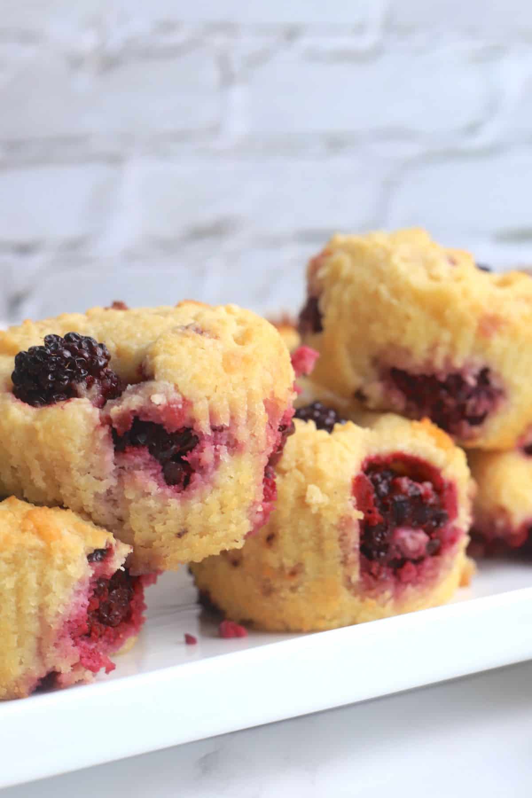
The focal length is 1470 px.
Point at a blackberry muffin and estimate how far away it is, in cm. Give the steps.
Pixel: (351, 527)
Edges: (224, 611), (463, 455)
Size in the image = √((463 - 224)² + (611 - 455)²) = 285 px
True size ≈ 6.5 cm
Distance from the camera = focal length × true size / size in the image = 1470 × 6.5 / 285 = 33.5 cm
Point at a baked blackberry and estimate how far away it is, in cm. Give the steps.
Pixel: (64, 372)
Edges: (11, 374), (113, 371)
Size in the image = √((113 - 11)² + (374 - 371)²) = 102 px
True size ≈ 2.1 cm
Distance from the camera = focal length × true size / size in the image = 1470 × 2.1 / 102 = 30.3 cm
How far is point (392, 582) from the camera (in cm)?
33.4
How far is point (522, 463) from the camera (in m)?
0.375
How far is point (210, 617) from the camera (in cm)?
34.7
